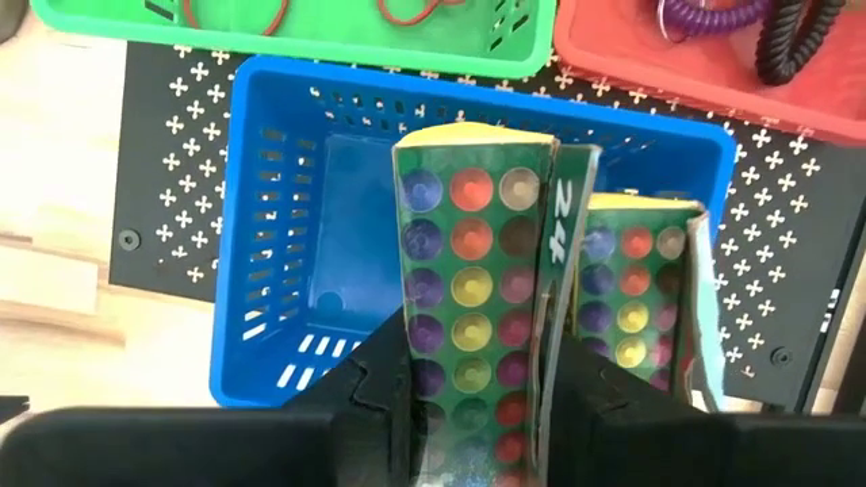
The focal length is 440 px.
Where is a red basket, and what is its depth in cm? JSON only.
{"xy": [704, 94], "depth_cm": 12.9}
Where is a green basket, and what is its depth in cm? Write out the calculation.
Location: (299, 49)
Edges: (117, 39), (551, 39)
Apparent span = 551 - 117 = 434 px
Physical span ~ 12.9 cm
Distance = focal length * physical span / apparent span = 440 * 12.9 / 434 = 13.1 cm
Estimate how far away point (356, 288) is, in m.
0.195
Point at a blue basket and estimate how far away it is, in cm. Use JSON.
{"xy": [271, 203], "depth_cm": 15.3}
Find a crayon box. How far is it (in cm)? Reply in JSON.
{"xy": [472, 271], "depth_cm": 7.4}
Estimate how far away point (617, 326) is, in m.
0.089
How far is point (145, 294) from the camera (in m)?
0.339
